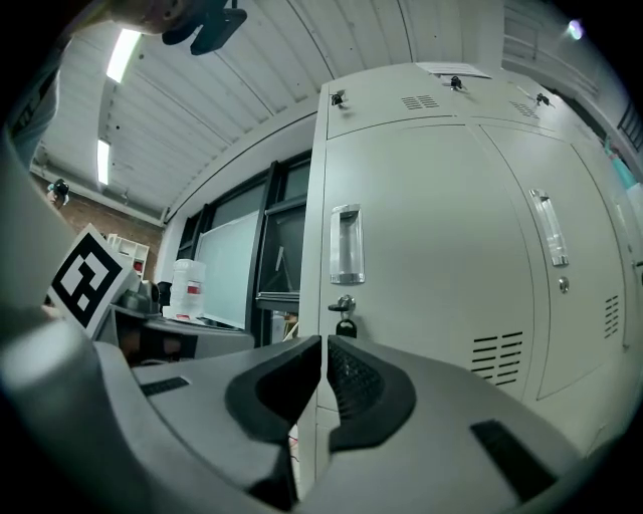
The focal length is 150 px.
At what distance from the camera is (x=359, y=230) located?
183mm

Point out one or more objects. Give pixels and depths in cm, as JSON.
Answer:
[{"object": "pale grey metal locker door", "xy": [422, 251], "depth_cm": 14.6}]

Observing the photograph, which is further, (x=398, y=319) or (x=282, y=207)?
(x=282, y=207)

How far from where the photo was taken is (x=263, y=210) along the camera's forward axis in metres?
1.360

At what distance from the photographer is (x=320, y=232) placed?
0.206 meters

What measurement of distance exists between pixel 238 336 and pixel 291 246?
4.170 feet

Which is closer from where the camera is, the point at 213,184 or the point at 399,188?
the point at 399,188

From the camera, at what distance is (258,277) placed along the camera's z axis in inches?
48.73

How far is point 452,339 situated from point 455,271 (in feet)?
0.236

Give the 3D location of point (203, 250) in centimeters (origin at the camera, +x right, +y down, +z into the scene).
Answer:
(-188.1, -12.0, 202.3)

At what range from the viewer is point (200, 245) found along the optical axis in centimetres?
213.4

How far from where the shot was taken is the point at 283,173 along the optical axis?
164.2cm

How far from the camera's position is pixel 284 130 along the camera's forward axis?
1.238 m

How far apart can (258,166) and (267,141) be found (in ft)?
1.295

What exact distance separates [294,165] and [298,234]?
3.010 ft

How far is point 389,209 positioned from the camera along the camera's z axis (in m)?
0.173

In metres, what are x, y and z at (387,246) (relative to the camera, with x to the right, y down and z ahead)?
(0.072, -0.013, 0.164)

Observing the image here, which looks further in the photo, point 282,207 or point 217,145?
point 217,145
